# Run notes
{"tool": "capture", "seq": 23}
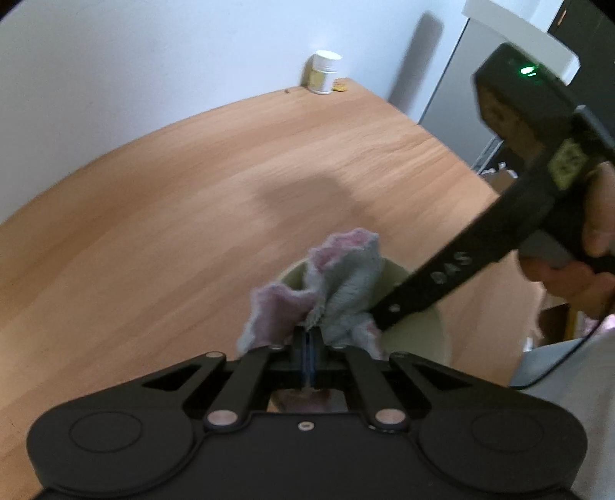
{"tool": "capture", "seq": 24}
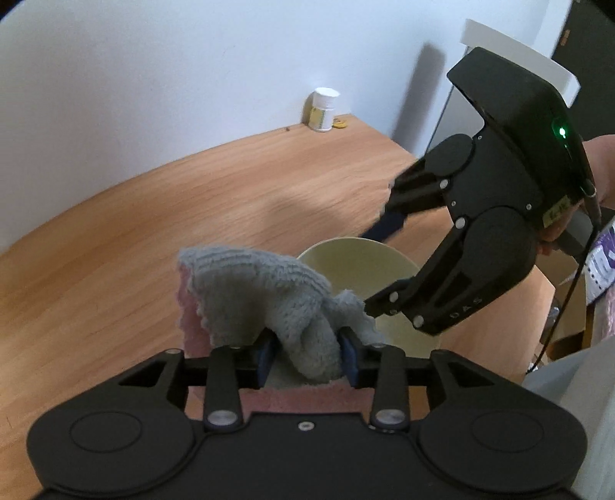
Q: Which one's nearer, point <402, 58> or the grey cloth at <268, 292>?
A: grey cloth at <268, 292>
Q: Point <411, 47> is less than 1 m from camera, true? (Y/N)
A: Y.
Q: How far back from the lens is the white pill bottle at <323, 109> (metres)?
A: 0.417
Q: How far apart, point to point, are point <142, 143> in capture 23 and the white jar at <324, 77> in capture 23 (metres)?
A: 0.289
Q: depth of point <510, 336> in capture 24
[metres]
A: 0.272
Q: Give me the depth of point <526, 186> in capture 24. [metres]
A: 0.106
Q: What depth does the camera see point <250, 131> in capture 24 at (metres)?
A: 0.398
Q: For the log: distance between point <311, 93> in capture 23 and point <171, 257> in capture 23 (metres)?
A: 0.350
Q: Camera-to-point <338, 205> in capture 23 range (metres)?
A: 0.298
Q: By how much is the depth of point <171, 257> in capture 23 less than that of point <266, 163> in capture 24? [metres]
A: 0.138
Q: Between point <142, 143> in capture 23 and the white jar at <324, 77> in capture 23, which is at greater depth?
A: white jar at <324, 77> in capture 23
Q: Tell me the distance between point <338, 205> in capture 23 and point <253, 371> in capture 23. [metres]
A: 0.239
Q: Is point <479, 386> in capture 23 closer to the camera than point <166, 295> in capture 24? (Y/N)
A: Y.
